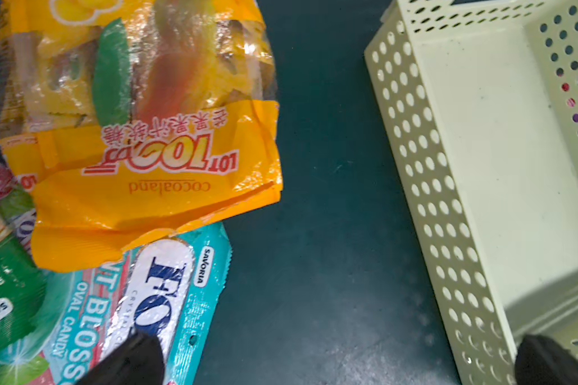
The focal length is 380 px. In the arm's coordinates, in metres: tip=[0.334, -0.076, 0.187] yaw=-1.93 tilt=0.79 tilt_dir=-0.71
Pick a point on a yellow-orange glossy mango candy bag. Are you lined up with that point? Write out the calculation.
Yellow-orange glossy mango candy bag: at (140, 97)
Spot straight below the gripper: (254, 291)
Offset right in the picture: about -0.075 m
Offset up in the picture: about 0.103 m
Picture right, in the arm's axes = (cos(yaw), sin(yaw)) = (cos(-1.93), sin(-1.93)) = (-0.352, -0.936)
Picture up, in the arm's axes = (-sin(yaw), cos(yaw)) = (0.936, -0.352)
Move = offset right * picture right + offset up * picture up = -0.075 * (-0.352, -0.936) + 0.103 * (0.936, -0.352) = (0.123, 0.034) m
New position = tip + move = (0.334, -0.076) + (0.123, 0.034) = (0.457, -0.042) m
Distance to move = sqrt(0.123^2 + 0.034^2) = 0.128 m
Lined up (within 0.02 m)? 0.128 >= 0.02, so no
